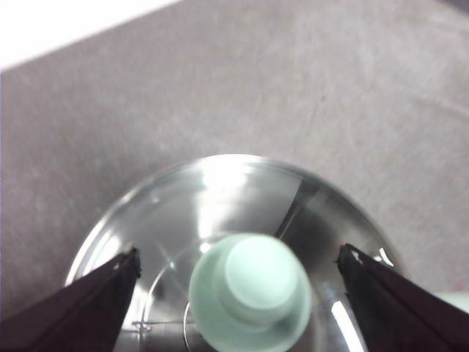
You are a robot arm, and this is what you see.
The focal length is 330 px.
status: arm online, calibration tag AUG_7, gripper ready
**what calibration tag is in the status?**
The calibration tag is AUG_7.

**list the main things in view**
Shiny round lid, its knob, grey surface, dark gripper fingers

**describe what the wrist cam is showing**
A shiny metal lid with a pale green knob sits on a grey surface, with dark gripper fingers on either side at the bottom.

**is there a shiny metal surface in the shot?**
Yes, there is

**Quick one: depth of the green knob located at (250, 290) (meters)? Number only.**
0.114

**By how much, and which way, is the green knob located at (250, 290) off to the side of the gripper (meters)? Number only. Count right as positive.**
0.003

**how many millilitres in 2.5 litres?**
2.5 litres is 2500 millilitres.

